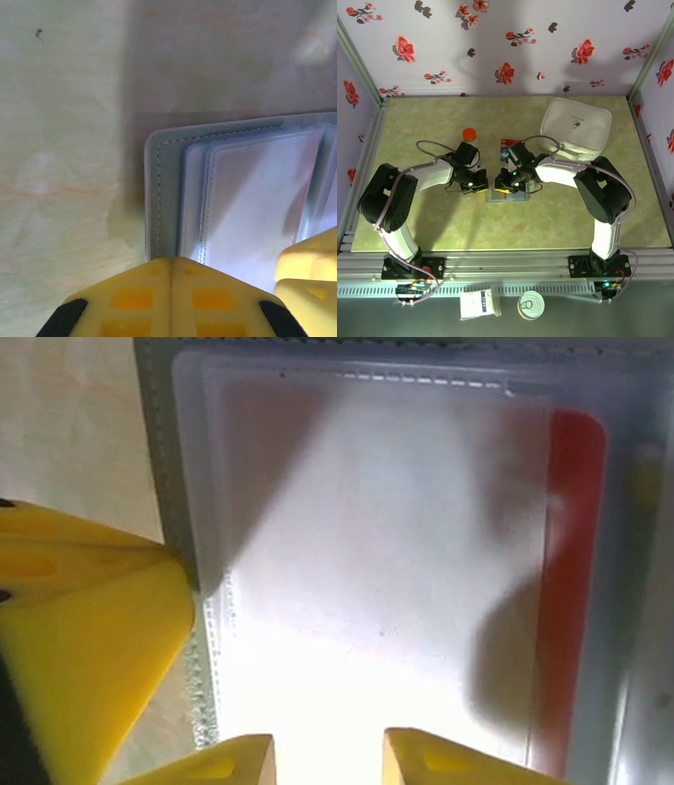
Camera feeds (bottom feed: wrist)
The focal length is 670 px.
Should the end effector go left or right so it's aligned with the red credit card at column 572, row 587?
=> right
